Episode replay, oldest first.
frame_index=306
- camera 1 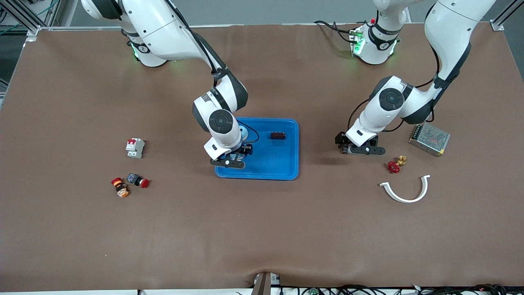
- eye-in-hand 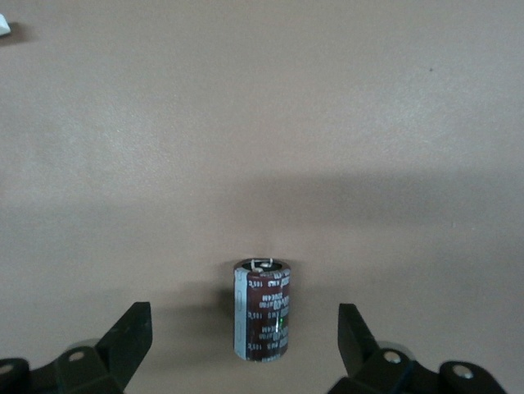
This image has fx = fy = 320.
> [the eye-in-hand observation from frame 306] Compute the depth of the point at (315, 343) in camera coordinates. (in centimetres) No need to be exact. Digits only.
19
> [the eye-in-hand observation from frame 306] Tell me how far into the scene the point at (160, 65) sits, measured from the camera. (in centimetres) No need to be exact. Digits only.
17
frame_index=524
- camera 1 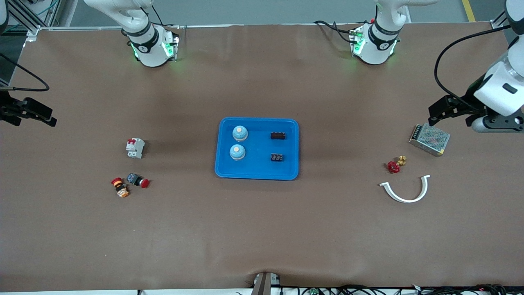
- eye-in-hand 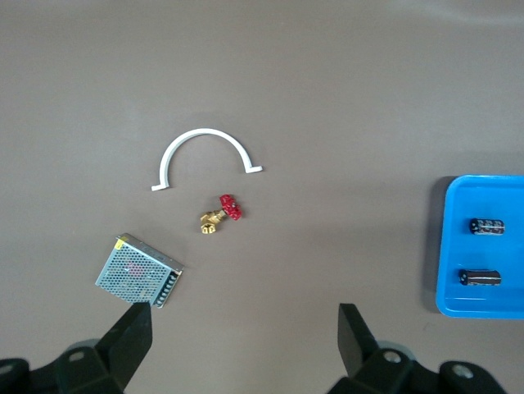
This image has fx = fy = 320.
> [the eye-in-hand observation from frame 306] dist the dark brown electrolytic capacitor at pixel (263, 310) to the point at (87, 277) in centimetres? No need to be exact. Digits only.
10
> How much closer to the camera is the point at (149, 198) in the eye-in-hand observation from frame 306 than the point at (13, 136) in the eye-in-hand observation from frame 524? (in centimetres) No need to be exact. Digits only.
40
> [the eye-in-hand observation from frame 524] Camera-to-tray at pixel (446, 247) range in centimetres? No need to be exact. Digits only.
57
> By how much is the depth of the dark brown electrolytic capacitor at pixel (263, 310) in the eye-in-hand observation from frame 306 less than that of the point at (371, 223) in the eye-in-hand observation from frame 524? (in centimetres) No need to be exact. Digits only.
44
